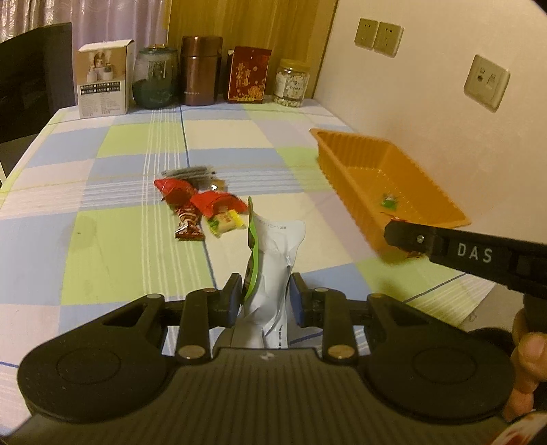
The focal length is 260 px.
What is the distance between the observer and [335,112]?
0.745 metres

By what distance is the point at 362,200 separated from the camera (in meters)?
0.307

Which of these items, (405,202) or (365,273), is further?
(405,202)

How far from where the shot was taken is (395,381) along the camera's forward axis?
0.045 m

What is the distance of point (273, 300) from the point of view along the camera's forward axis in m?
0.141

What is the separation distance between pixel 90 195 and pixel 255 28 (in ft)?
2.092

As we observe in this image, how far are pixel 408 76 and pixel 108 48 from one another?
2.289ft

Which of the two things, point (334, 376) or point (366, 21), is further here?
point (366, 21)

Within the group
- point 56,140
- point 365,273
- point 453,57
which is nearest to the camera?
point 365,273

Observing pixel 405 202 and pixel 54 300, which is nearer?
pixel 54 300

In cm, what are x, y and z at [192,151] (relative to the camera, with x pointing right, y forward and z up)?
(-13.7, 45.3, 12.3)

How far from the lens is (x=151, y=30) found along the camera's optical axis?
3.440ft

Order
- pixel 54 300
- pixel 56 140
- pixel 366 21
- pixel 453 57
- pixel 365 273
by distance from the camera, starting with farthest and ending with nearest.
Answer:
1. pixel 366 21
2. pixel 56 140
3. pixel 453 57
4. pixel 365 273
5. pixel 54 300

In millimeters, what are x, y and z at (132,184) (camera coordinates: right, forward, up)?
(-205, 354, 50)

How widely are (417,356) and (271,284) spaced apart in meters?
0.100

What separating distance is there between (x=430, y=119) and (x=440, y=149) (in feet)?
0.223

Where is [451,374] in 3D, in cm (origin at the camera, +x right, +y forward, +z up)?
(4.6, 4.2, -3.9)

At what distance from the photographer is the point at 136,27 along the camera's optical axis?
98.6cm

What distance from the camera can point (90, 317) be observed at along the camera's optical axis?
0.642 ft

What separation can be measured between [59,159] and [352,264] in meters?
0.537

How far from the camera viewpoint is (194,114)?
58.4 cm

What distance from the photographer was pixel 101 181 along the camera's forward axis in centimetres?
34.4

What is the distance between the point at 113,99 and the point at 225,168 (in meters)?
0.374
